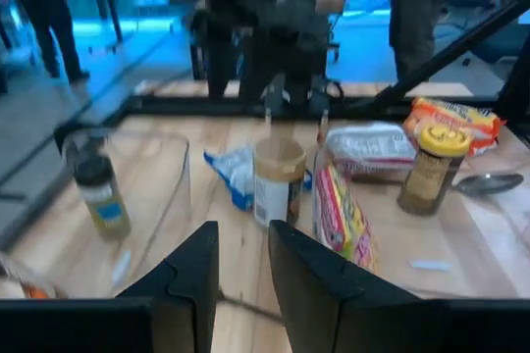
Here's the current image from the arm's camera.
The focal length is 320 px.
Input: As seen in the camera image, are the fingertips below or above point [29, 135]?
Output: Below.
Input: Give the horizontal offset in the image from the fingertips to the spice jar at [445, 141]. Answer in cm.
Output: Right: 23.8 cm.
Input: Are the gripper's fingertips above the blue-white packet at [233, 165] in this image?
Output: No.
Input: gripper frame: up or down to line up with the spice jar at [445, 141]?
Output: Down.
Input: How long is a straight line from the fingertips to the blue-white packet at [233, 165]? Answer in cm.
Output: 35.4 cm.
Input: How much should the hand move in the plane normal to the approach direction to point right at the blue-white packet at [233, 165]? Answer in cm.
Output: Right: 0.9 cm, down: 8.3 cm.
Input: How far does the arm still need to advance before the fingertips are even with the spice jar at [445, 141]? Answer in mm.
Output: 244 mm.
